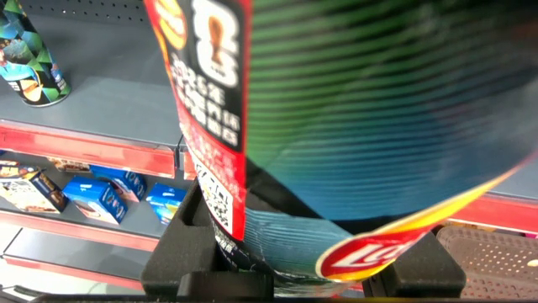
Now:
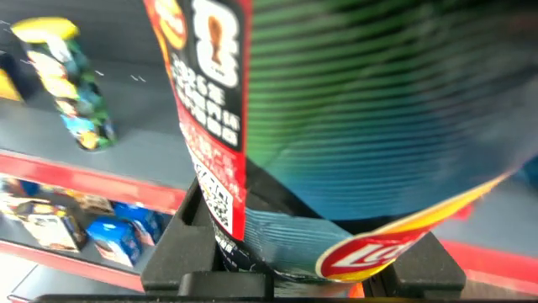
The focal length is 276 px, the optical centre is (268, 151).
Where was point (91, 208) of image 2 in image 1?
[65, 167]
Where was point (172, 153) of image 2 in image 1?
[139, 104]
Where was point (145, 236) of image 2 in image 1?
[128, 193]
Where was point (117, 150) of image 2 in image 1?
[72, 103]
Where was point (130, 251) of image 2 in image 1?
[114, 209]
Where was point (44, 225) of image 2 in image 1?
[15, 188]
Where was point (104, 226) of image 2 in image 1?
[82, 187]
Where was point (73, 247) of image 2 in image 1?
[53, 209]
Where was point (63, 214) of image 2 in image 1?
[34, 176]
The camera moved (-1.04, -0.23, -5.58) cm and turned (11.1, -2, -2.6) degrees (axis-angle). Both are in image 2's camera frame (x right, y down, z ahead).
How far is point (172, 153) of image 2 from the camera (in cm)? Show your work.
Match in image 1: (139, 104)
Lens distortion: small
Without the rotation = (139, 104) rotated by (-11.1, 2, 2.6) degrees = (153, 153)
Disparity in x = 153 − 172 = -19 px
Pixels from centre = 153 − 268 = -115 px
Depth = (focal length × move right − pixels from centre × move ahead) ÷ disparity = (276 × (-1.04) − (-115) × (-5.58)) ÷ (-19) = (-287.04 − 641.7) ÷ (-19) = -928.74 ÷ (-19) = 48.9 cm
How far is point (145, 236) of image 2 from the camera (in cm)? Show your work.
Match in image 1: (128, 193)
Lens distortion: small
Without the rotation = (128, 193) rotated by (-11.1, 2, 2.6) degrees = (131, 242)
Disparity in x = 131 − 145 = -14 px
Pixels from centre = 131 − 268 = -137 px
Depth = (focal length × move right − pixels from centre × move ahead) ÷ disparity = (276 × (-1.04) − (-137) × (-5.58)) ÷ (-14) = (-287.04 − 764.46) ÷ (-14) = -1051.5 ÷ (-14) = 75.1 cm
